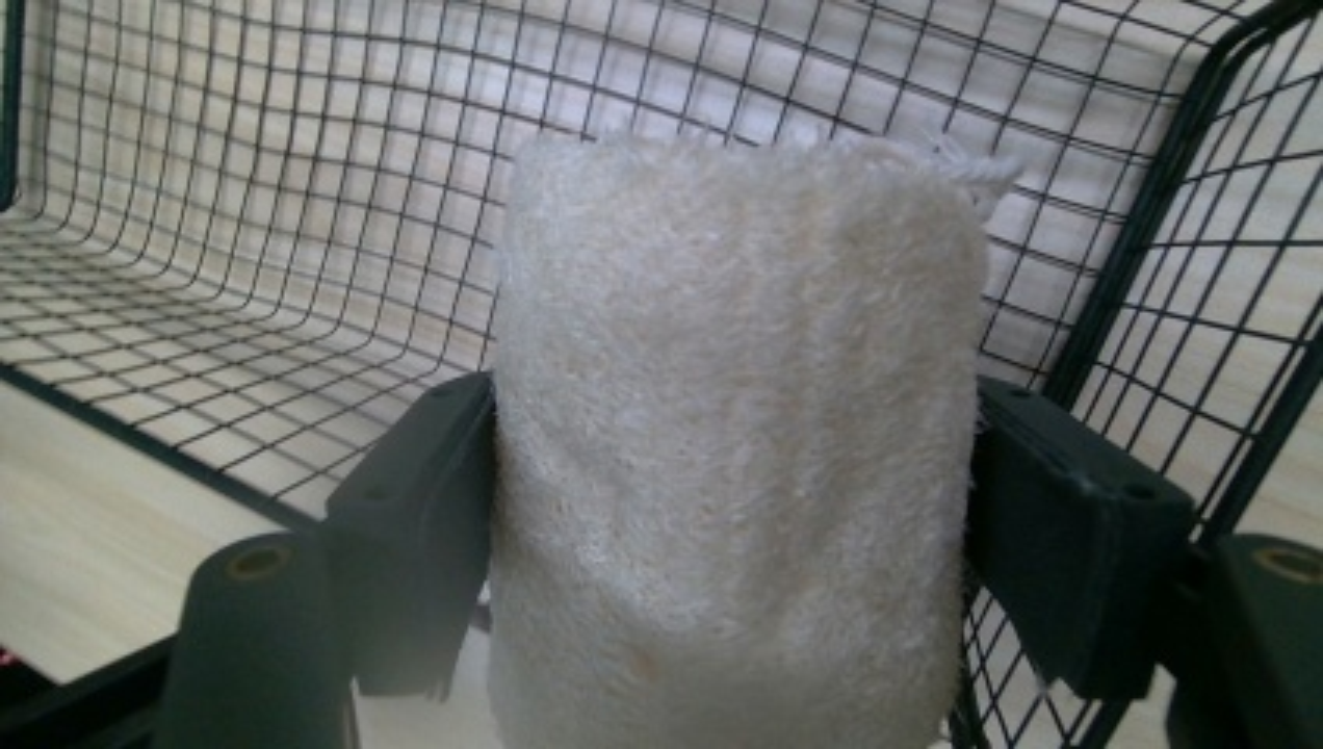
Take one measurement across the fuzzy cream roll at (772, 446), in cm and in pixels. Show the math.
Actual span ~ 5.5 cm
Endpoints: (500, 440), (968, 451)
Apparent span = sqrt((968 - 500)**2 + (451 - 440)**2) = 468 px
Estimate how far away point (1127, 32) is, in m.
0.145
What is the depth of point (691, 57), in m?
0.175
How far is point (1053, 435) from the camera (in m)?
0.077
